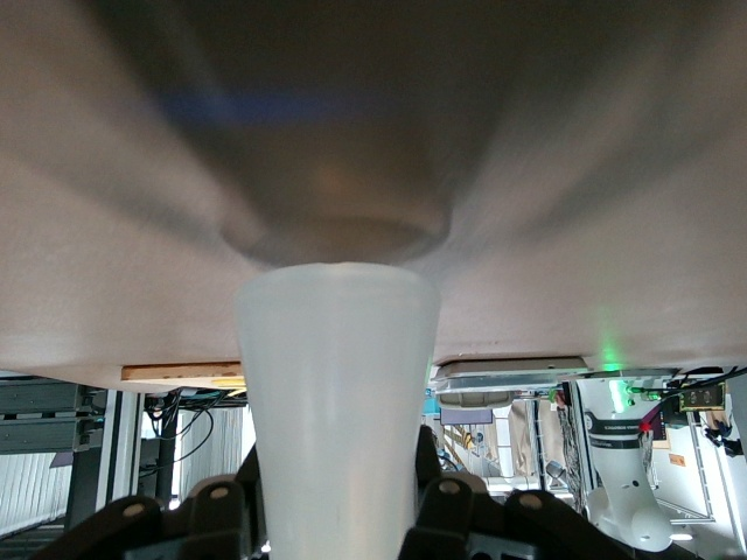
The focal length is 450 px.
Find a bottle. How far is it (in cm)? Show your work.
Pixel: (339, 373)
Endpoints: (252, 411), (420, 411)
Apparent size = 420 - 252 = 168 px
Physical size ≈ 4.9 cm
Distance from the camera = focal length × physical size / apparent size = 450 × 4.9 / 168 = 13.1 cm
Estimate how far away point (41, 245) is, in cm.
13.7
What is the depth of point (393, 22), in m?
0.061
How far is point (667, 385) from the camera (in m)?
1.101
